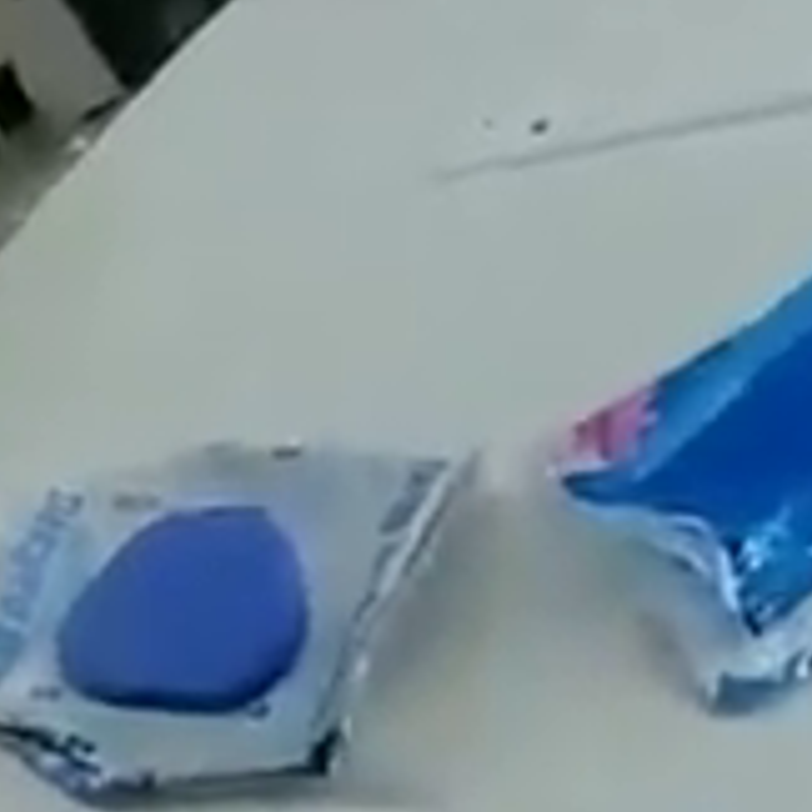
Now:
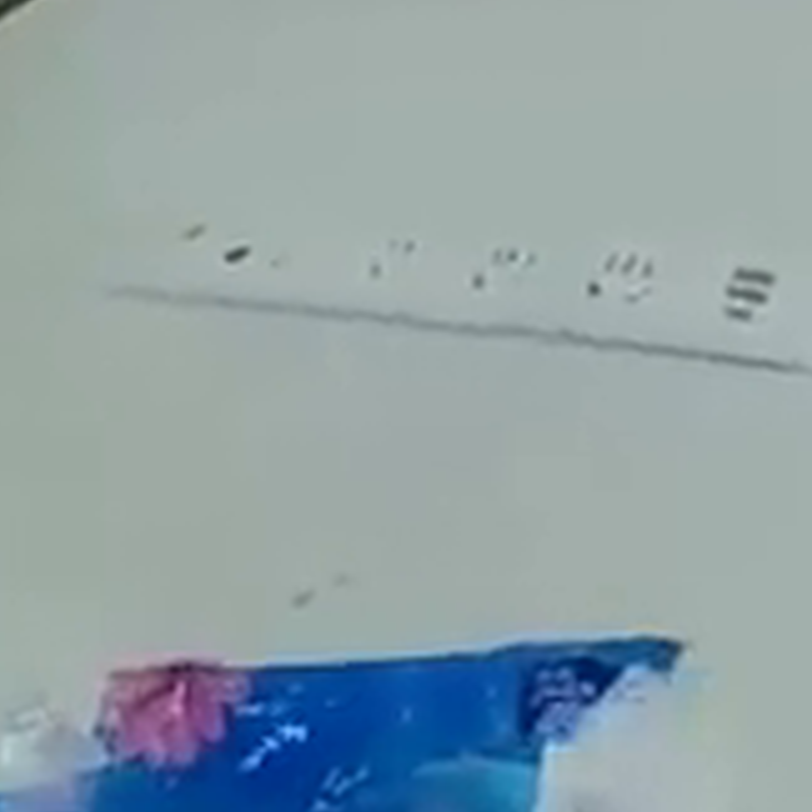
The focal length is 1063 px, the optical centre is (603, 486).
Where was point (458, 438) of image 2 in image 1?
[803, 170]
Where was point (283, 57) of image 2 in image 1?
[479, 5]
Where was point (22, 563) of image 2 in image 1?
[462, 356]
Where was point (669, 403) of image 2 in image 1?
out of view
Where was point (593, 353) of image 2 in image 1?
out of view
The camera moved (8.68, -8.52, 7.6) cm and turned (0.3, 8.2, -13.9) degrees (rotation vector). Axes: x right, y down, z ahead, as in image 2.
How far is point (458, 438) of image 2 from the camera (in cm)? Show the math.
In image 1: (803, 170)
Lens distortion: too large to triangulate
Depth by eye ≈ 30.4 cm
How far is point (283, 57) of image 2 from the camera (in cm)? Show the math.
In image 1: (479, 5)
Lens distortion: too large to triangulate
Depth by eye ≈ 53.6 cm
